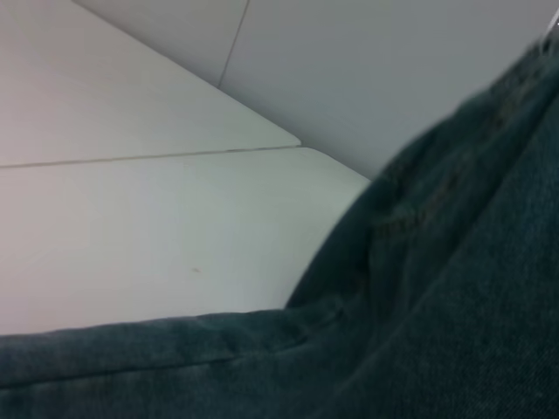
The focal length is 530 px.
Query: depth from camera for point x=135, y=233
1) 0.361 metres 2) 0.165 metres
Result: 1)
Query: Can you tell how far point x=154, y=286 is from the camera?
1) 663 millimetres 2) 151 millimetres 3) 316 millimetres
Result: 3)
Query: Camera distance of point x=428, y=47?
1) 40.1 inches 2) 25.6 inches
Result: 2)
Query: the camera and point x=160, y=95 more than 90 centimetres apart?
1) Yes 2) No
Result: 2)
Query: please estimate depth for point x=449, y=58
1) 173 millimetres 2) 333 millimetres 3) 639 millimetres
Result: 3)
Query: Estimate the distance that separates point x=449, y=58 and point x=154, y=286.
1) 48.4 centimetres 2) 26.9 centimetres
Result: 1)
